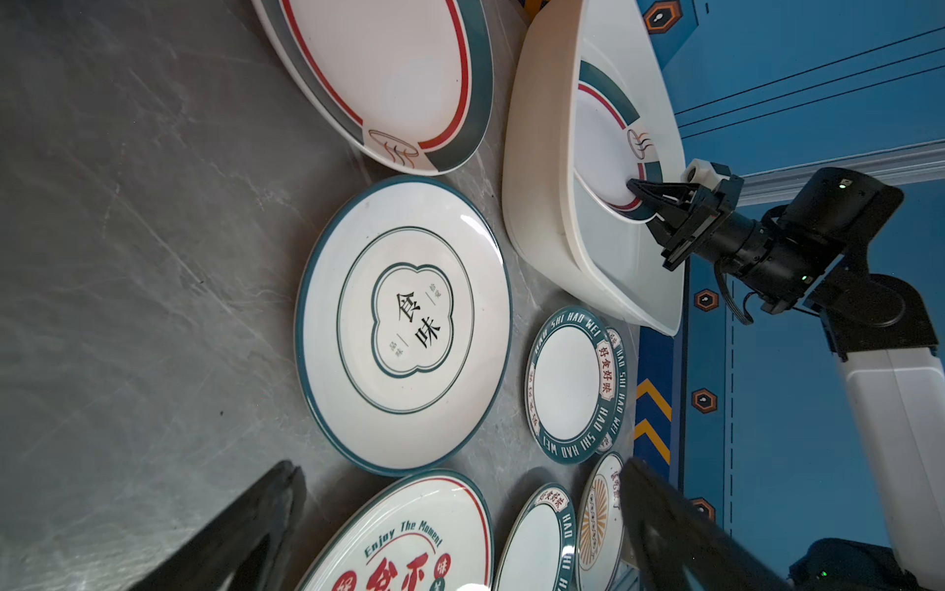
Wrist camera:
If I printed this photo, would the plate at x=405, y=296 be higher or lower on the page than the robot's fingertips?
In the photo, the plate at x=405, y=296 appears higher than the robot's fingertips.
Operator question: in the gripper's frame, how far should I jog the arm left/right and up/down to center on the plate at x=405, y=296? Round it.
Shift 4 cm to the left and 3 cm down.
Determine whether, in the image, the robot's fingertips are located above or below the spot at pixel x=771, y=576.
The robot's fingertips appear above the spot at pixel x=771, y=576 in the image.
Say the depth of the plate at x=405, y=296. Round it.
Close to 25 cm.
